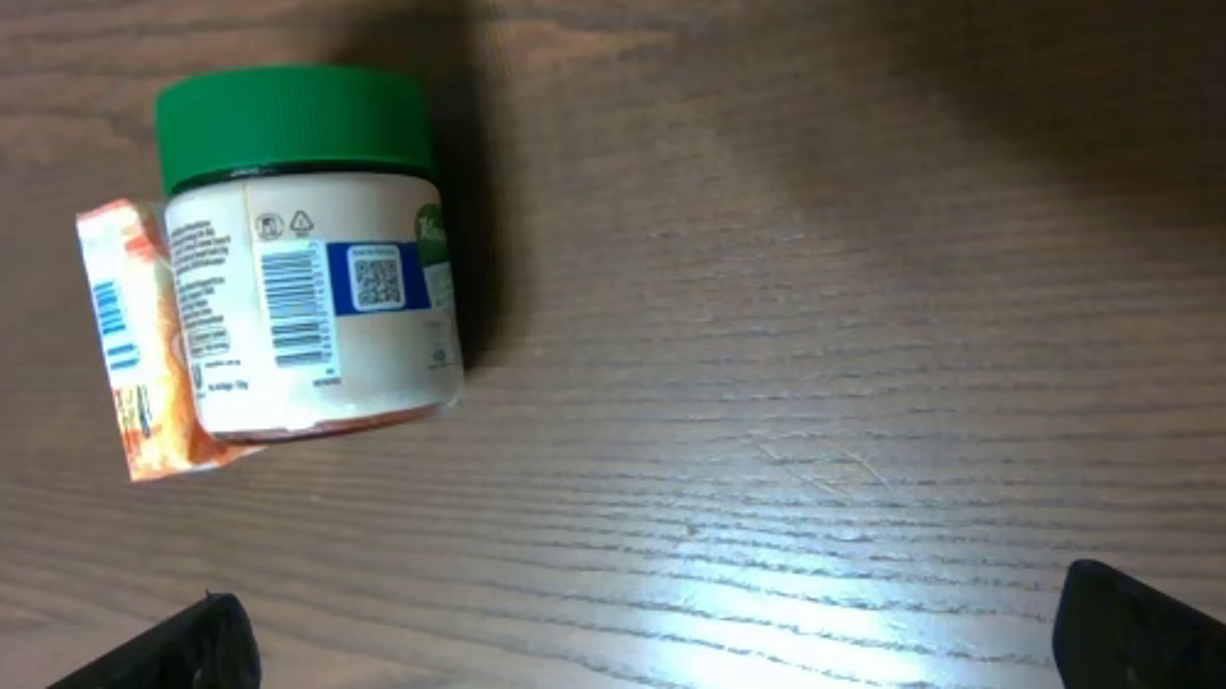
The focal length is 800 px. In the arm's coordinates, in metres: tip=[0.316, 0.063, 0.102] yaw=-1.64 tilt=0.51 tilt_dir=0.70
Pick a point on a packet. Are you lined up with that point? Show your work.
Packet: pixel (170, 447)
Where the gripper would land: (802, 465)
Error right in the image ≈ -0.158 m
Error up in the image ≈ 0.001 m
Image right, in the arm's axes = (cos(yaw), sin(yaw)) = (cos(-1.64), sin(-1.64)) = (-0.069, -0.998)
Image up, in the arm's axes = (-sin(yaw), cos(yaw)) = (0.998, -0.069)
Move = error right × image right + error up × image up = -0.158 × (-0.069, -0.998) + 0.001 × (0.998, -0.069) = (0.012, 0.158) m
Goal = tip + move = (0.316, 0.063) + (0.012, 0.158) = (0.328, 0.221) m
Length of the move = √(0.012² + 0.158²) = 0.158 m
Lined up (within 0.02 m)? 0.158 ≥ 0.02, so no
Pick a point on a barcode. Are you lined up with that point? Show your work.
Barcode: pixel (290, 266)
Where the gripper would land: (802, 465)
Error right in the image ≈ -0.103 m
Error up in the image ≈ 0.049 m
Image right, in the arm's axes = (cos(yaw), sin(yaw)) = (cos(-1.64), sin(-1.64)) = (-0.069, -0.998)
Image up, in the arm's axes = (-sin(yaw), cos(yaw)) = (0.998, -0.069)
Move = error right × image right + error up × image up = -0.103 × (-0.069, -0.998) + 0.049 × (0.998, -0.069) = (0.056, 0.099) m
Goal = tip + move = (0.316, 0.063) + (0.056, 0.099) = (0.372, 0.162) m
Length of the move = √(0.056² + 0.099²) = 0.114 m
Lined up (within 0.02 m)? 0.114 ≥ 0.02, so no
